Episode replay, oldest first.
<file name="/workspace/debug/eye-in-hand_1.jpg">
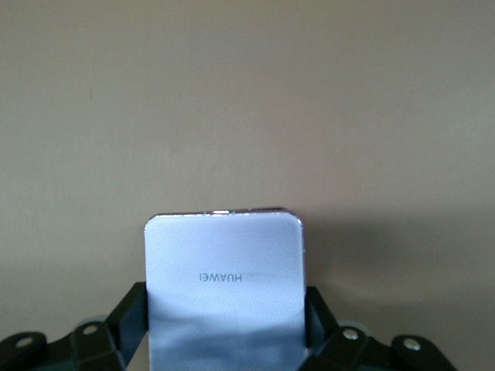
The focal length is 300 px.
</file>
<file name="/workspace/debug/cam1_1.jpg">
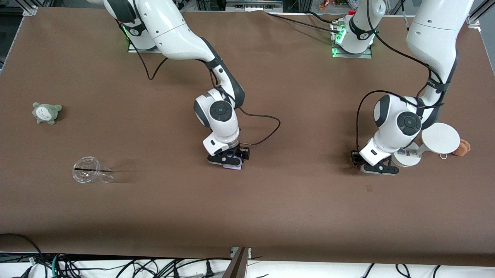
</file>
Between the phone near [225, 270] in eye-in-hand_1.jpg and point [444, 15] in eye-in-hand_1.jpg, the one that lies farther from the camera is point [444, 15] in eye-in-hand_1.jpg.
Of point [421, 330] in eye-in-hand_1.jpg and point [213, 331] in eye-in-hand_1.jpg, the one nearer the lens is point [213, 331] in eye-in-hand_1.jpg.
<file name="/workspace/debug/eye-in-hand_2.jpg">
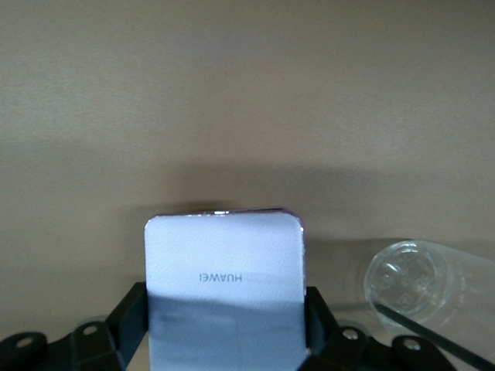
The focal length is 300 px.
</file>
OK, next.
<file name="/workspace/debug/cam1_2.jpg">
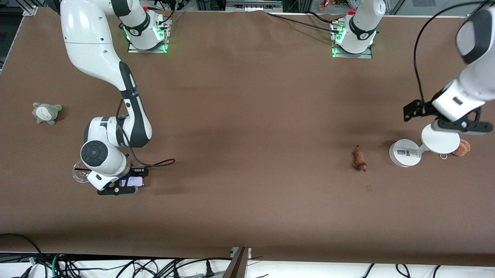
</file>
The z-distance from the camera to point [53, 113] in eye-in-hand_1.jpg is 178 mm.
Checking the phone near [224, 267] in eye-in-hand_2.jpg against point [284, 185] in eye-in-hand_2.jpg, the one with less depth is the phone near [224, 267] in eye-in-hand_2.jpg.
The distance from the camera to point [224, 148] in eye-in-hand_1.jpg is 169 mm.
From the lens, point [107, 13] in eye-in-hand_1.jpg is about 179 mm away.
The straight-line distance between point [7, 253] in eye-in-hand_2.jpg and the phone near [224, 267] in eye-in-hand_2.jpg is 129 mm.
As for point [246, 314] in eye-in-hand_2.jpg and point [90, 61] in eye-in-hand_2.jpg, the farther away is point [90, 61] in eye-in-hand_2.jpg.
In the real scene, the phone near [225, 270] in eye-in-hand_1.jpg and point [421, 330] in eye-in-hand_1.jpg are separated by 109 mm, point to point.
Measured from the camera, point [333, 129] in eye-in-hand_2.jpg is 185 mm away.
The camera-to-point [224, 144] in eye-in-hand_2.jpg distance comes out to 177 mm.
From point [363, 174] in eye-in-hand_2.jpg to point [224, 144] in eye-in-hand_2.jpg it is 91 mm.
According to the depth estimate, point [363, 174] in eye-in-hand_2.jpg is 193 mm from the camera.
